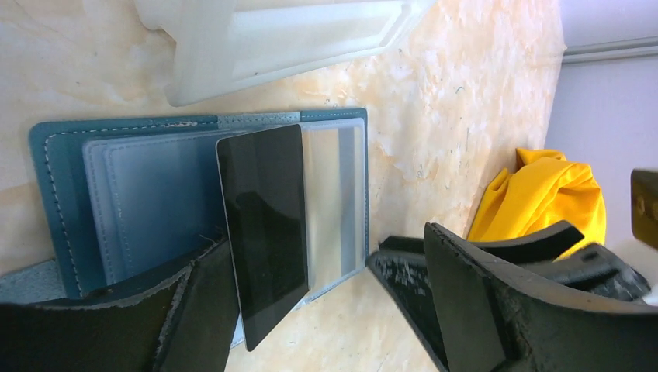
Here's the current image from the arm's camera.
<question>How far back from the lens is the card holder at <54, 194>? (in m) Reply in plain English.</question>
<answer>The scene depth at the card holder at <54, 194> is 0.100 m.</answer>
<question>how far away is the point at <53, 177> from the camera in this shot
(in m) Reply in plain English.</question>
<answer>The point at <53, 177> appears at a camera distance of 0.099 m.</answer>
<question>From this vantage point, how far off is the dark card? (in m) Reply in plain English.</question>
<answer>The camera sees the dark card at a depth of 0.138 m.</answer>
